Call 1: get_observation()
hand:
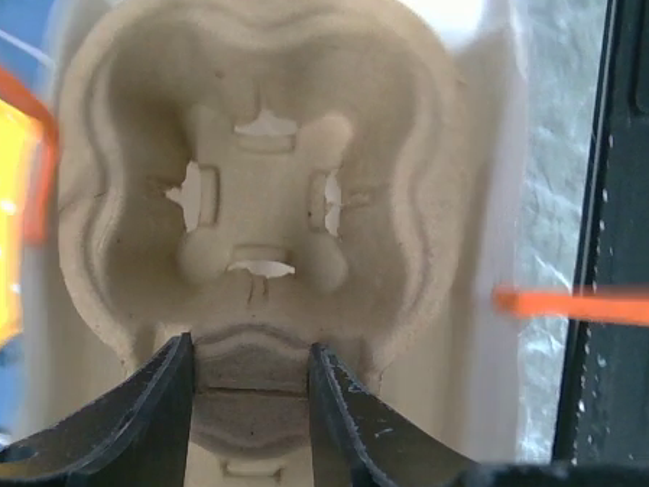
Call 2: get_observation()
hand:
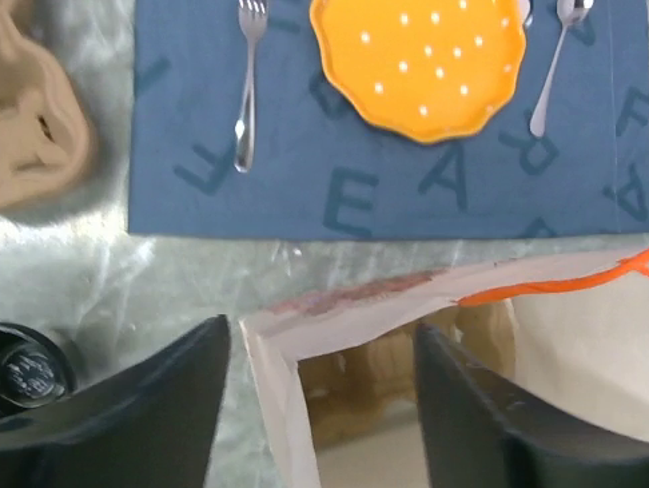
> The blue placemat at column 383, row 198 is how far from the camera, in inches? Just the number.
18.0
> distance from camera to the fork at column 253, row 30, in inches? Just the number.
17.3
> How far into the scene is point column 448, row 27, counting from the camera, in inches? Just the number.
18.7
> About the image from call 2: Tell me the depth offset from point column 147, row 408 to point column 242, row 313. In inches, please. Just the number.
13.5
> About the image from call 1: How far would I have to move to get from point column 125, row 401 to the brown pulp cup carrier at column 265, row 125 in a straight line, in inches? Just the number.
4.1
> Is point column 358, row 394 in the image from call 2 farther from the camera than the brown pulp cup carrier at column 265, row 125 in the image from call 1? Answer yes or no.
Yes.
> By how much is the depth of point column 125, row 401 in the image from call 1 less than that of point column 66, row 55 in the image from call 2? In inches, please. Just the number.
12.4
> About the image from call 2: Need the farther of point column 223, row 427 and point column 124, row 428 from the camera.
point column 223, row 427
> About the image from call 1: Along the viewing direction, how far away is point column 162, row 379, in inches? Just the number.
4.3
